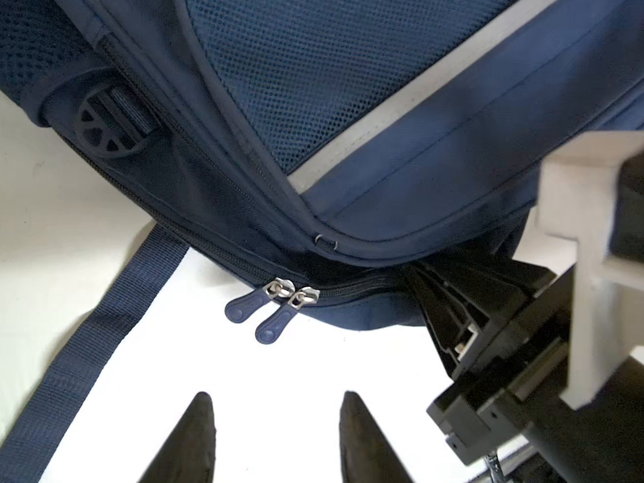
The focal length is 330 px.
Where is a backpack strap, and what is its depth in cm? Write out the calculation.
Location: (10, 477)
Edge pixels: (60, 351), (98, 376)
Apparent span = sqrt((98 - 60)^2 + (376 - 351)^2) = 45 px
Real span ≈ 2.3 cm
Distance from the camera = focal length * real span / apparent span = 330 * 2.3 / 45 = 16.9 cm
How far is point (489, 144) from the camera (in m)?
0.14
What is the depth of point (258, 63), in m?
0.12
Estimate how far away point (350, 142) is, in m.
0.13
